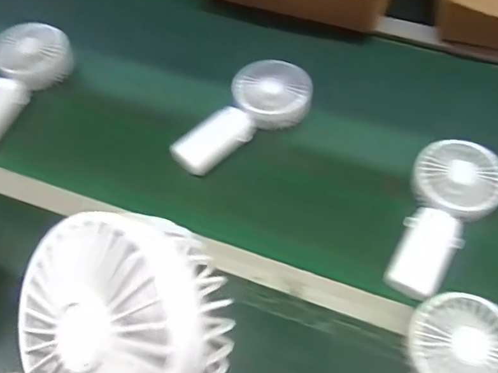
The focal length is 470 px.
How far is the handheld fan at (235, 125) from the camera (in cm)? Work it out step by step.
Edges: (170, 151), (309, 75)
Physical size ≈ 19.1 cm
Size in pixels = √((309 - 170)² + (151 - 75)²) = 158 px
Depth = focal length × physical size / size in pixels = 470 × 19.1 / 158 = 56.8 cm
